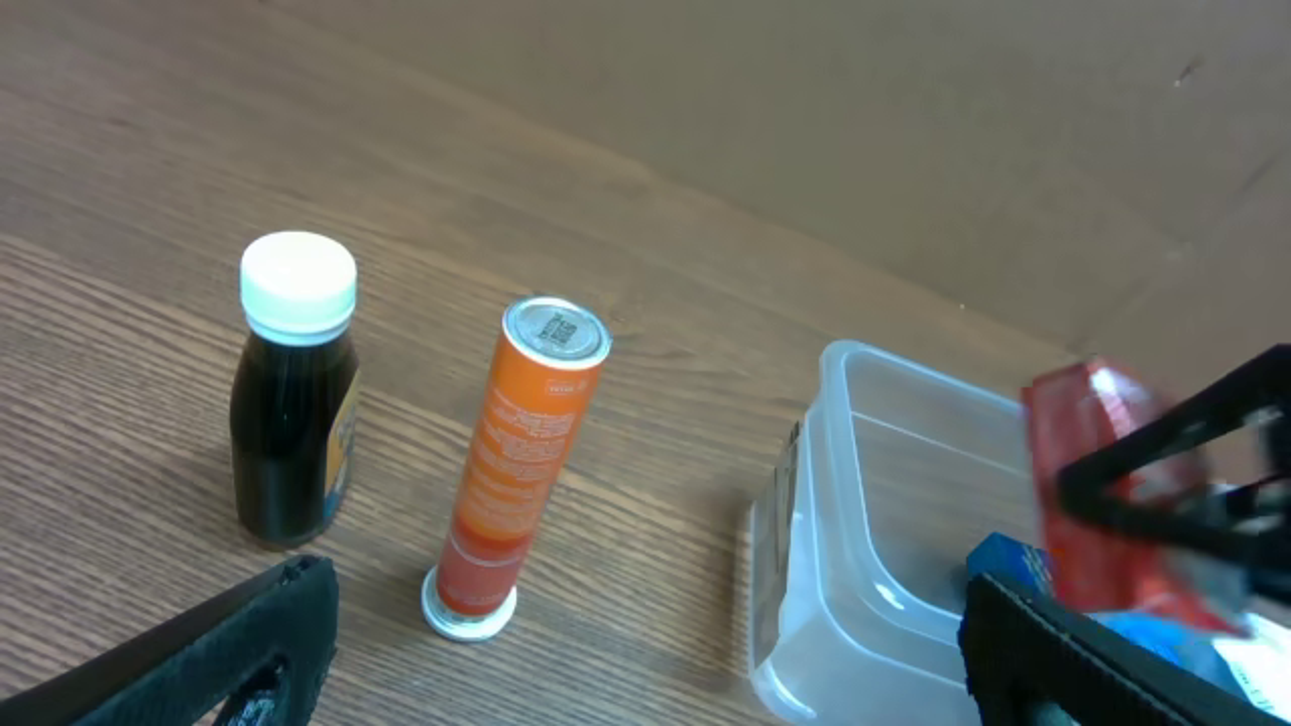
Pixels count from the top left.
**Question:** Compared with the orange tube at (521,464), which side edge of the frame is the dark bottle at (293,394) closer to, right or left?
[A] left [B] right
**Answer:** [A] left

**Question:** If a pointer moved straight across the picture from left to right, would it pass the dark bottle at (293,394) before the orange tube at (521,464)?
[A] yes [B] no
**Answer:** [A] yes

